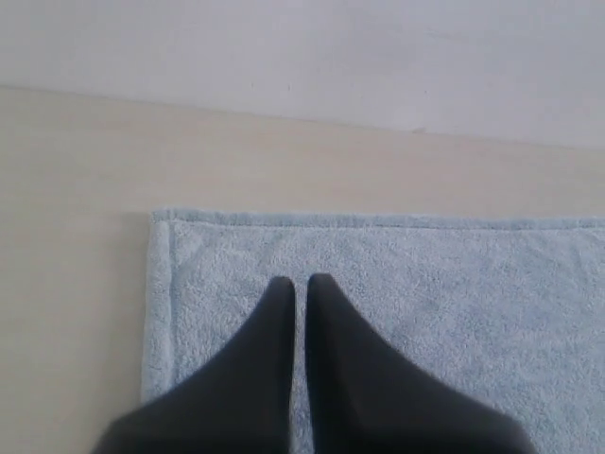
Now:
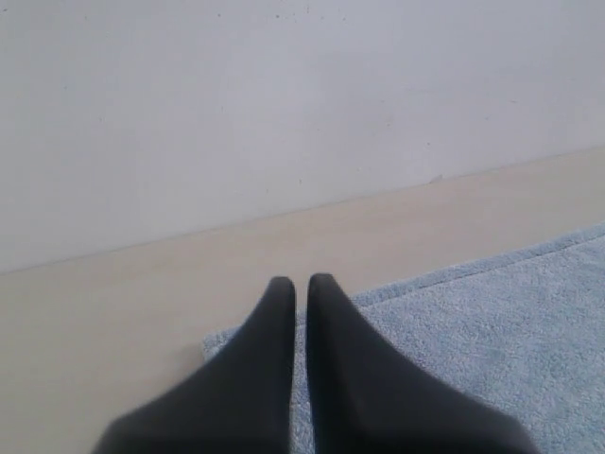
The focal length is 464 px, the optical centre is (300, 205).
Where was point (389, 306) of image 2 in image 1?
[344, 234]
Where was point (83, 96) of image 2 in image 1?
out of view
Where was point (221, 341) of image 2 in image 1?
[171, 219]
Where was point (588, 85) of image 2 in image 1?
[591, 86]
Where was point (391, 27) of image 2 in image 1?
out of view
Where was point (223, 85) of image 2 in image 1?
out of view
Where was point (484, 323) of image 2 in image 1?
[427, 274]
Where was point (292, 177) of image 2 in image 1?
[282, 80]
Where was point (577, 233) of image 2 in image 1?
[533, 219]
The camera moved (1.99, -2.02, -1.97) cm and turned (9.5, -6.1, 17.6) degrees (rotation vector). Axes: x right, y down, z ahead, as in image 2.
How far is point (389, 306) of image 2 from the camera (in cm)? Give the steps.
Same point in image 1: (344, 234)
Lens distortion: small
Corrected for the turn = (344, 234) rotated by (-9.5, 6.1, -17.6) degrees = (414, 290)
Parallax in x = 414 - 389 = 25 px
Pixels from centre = 414 - 300 = 114 px
Depth = (focal length * move right - pixels from centre * move ahead) / parallax = (464 * 1.99 - 114 * (-1.97)) / 25 = (923.36 - (-224.58)) / 25 = 1147.94 / 25 = 45.9 cm
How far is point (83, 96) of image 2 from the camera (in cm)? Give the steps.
Same point in image 1: out of view, so can't triangulate
Estimated depth ≈ 58.4 cm
